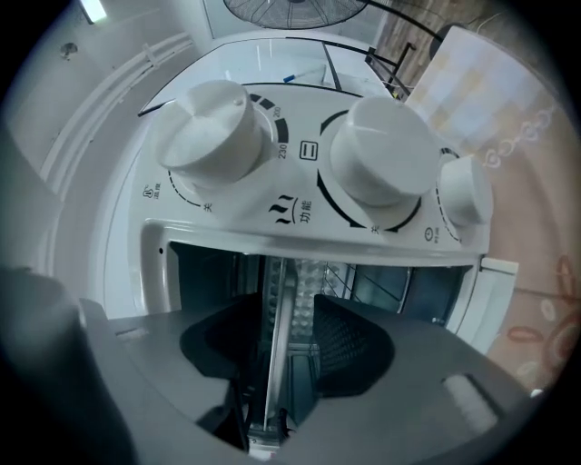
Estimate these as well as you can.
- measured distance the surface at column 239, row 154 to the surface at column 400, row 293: 20.1cm
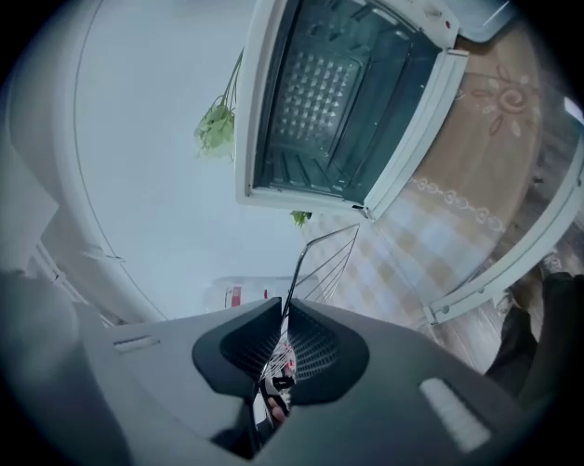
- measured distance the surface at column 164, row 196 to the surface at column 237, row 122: 66.6cm
